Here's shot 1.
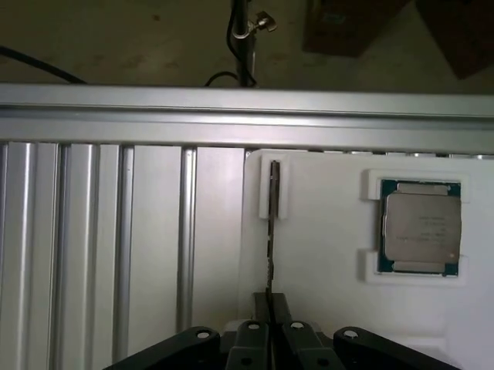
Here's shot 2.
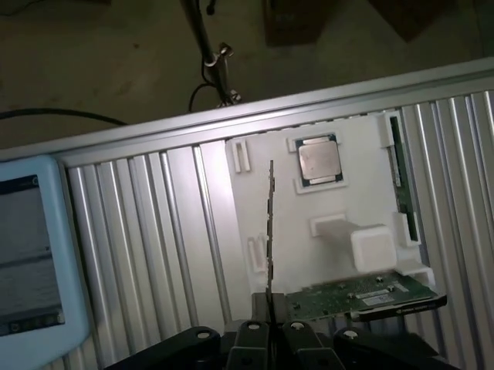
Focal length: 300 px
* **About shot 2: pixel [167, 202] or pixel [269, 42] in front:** Pixel [167, 202]
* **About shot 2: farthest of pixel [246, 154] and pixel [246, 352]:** Pixel [246, 154]
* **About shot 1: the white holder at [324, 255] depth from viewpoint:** 18.2 cm
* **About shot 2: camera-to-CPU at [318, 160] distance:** 33.2 cm
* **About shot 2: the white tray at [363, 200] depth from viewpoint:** 34.2 cm
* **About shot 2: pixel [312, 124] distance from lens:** 35.0 cm
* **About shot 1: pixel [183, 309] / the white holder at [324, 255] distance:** 9.3 cm
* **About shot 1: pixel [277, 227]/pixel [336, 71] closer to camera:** Pixel [277, 227]
